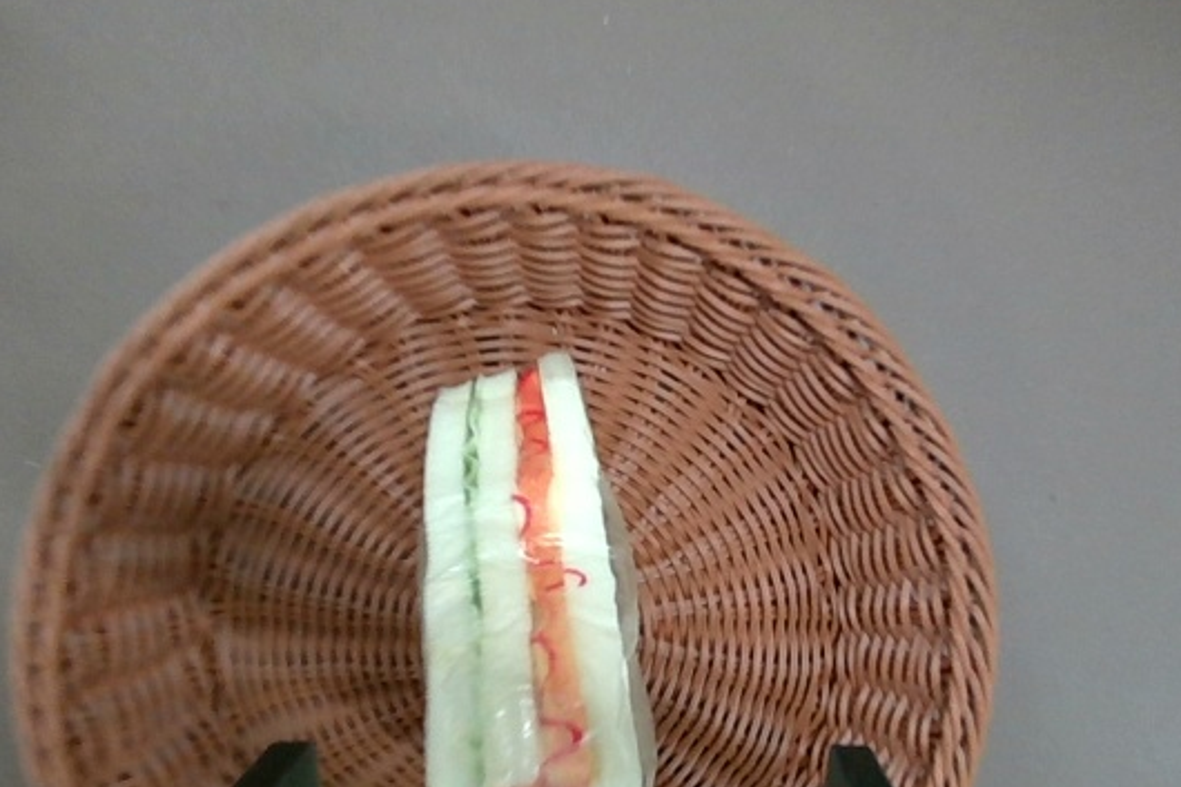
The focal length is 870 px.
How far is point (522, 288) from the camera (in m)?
0.289
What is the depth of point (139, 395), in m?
0.249
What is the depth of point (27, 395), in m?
0.293
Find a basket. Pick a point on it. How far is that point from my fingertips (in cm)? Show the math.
Where the fingertips would meet: at (579, 759), depth ≈ 16.3 cm
Basket: at (219, 603), depth ≈ 29.2 cm
Ahead = object depth − fingertip depth = 29.2 − 16.3 = 12.9 cm
Right of the fingertips ≈ -13.2 cm
Down from the fingertips ≈ -1.1 cm
Distance = √(ahead² + right² + down²) = √(12.9² + (-13.2)² + (-1.1)²) = 18.5 cm
